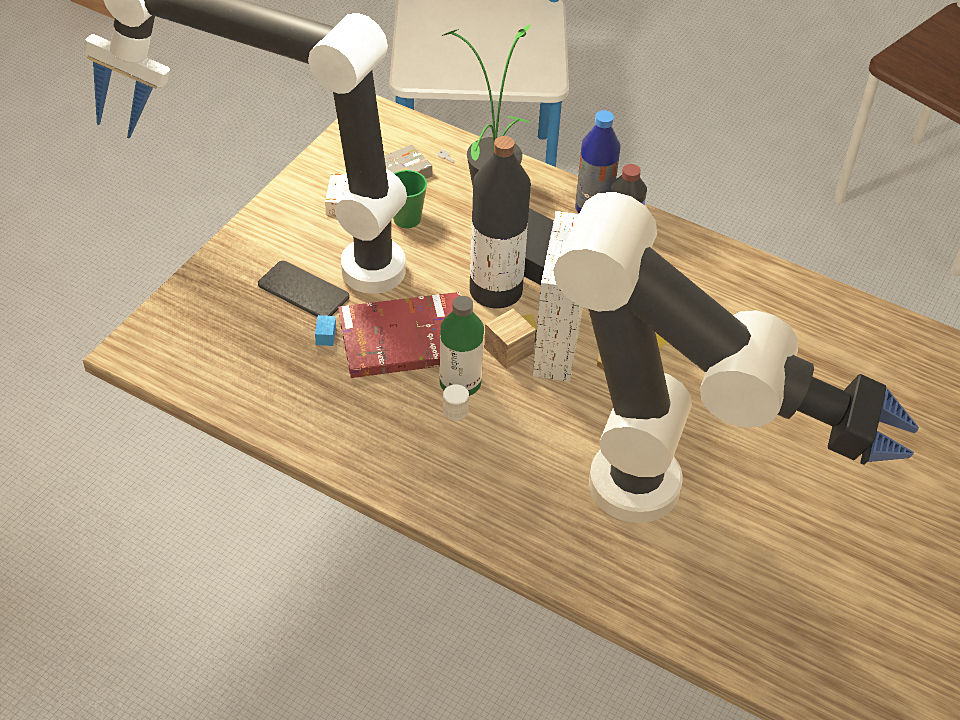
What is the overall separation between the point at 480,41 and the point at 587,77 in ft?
2.423

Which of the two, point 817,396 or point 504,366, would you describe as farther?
point 504,366

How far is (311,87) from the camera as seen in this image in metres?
4.209

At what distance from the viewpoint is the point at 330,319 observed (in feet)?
7.456

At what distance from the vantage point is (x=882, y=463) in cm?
214.7

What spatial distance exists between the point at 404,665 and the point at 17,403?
115.5 cm

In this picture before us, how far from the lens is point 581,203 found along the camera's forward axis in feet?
8.108

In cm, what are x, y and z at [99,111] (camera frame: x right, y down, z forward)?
(-64.7, -42.3, 244.1)

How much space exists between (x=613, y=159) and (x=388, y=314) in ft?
1.520

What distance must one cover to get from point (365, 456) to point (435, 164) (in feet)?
2.190

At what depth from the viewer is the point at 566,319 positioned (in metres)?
2.132

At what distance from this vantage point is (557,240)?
2144 millimetres

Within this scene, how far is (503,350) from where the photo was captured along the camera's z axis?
7.306 feet

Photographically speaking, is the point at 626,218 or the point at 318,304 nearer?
the point at 626,218

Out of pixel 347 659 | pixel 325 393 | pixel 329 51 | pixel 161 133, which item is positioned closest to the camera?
pixel 329 51

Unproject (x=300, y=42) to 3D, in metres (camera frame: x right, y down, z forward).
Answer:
(-0.260, -0.460, 2.077)

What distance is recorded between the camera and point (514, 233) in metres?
2.218

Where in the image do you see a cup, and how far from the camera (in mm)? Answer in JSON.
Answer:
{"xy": [413, 198], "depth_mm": 2394}

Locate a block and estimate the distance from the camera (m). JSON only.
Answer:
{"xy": [325, 330], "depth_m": 2.257}
